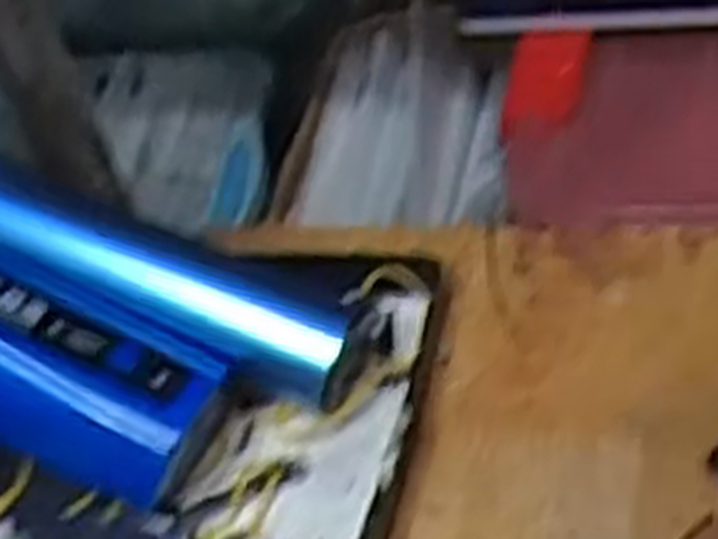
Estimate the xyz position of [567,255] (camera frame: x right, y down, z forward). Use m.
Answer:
(0.058, -0.004, 0.385)

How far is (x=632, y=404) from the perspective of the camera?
34.5 cm

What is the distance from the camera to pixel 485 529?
0.330 metres

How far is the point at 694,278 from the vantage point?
36.9 cm

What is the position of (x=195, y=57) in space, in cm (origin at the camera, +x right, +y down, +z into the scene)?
(-7.2, -9.6, 64.8)

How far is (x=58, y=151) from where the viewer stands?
38.3 cm

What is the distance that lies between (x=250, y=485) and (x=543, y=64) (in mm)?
204

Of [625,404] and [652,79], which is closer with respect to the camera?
[625,404]

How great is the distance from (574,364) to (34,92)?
0.507ft

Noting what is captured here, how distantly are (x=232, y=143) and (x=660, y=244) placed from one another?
270mm

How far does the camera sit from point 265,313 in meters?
0.350

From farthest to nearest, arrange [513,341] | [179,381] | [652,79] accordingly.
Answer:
[652,79] > [513,341] > [179,381]

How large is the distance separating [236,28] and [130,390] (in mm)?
342

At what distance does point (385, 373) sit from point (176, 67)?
323 mm

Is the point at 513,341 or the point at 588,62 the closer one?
the point at 513,341

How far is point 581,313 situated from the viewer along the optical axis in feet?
1.206

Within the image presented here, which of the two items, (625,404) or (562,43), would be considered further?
(562,43)

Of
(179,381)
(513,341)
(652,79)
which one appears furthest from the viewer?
(652,79)

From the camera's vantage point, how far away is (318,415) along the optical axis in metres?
0.358

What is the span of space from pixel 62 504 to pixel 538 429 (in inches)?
4.57

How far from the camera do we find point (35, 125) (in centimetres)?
37.3

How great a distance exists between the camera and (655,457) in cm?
33.4

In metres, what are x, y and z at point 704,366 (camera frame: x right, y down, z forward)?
(0.088, 0.025, 0.349)
